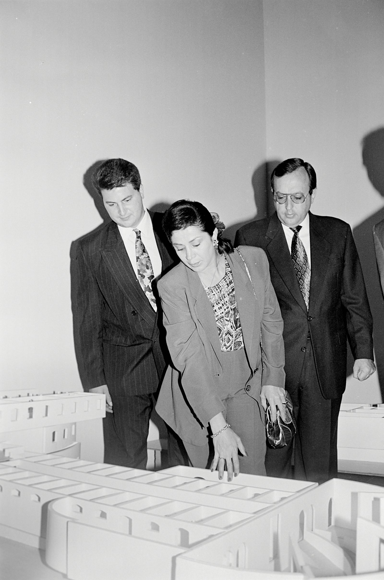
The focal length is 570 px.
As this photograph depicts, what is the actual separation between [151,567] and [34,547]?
1.28 ft

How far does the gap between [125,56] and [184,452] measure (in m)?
2.14

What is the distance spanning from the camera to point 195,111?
3.71 metres

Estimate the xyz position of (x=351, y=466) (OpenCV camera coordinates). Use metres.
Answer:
(0.74, 0.81, 2.63)

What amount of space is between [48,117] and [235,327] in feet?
4.70

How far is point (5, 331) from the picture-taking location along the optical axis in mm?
2406

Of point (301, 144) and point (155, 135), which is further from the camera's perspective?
point (301, 144)

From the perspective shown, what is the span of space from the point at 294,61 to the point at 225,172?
45.0 inches

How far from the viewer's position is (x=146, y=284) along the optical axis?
227 centimetres

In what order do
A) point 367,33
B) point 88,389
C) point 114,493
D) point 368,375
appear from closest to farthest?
point 114,493, point 368,375, point 88,389, point 367,33

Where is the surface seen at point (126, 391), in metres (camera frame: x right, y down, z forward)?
(-0.26, 0.41, 2.32)

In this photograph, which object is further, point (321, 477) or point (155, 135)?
point (155, 135)

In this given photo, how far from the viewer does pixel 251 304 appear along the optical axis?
5.99 feet

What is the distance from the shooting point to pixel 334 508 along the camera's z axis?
114cm

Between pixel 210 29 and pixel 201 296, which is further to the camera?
pixel 210 29

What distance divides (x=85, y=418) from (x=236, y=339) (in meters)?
0.63

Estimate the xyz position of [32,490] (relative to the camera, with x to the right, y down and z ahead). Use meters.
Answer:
(-0.33, 0.42, 1.18)

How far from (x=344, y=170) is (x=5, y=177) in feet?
8.47

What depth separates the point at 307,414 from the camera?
87.1 inches

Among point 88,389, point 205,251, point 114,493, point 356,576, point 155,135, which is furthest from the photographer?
point 155,135

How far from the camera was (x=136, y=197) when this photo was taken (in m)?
2.18

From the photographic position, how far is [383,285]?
2.24m

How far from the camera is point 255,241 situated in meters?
2.29
